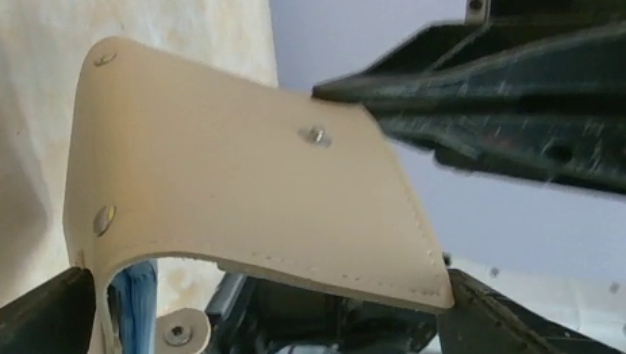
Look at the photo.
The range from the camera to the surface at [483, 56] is 22.1 centimetres.
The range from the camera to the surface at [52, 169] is 21.8 centimetres.
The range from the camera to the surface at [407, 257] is 13.6 centimetres.
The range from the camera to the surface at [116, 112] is 14.6 centimetres.
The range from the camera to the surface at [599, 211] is 74.9 centimetres.
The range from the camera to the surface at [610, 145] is 19.5 centimetres.
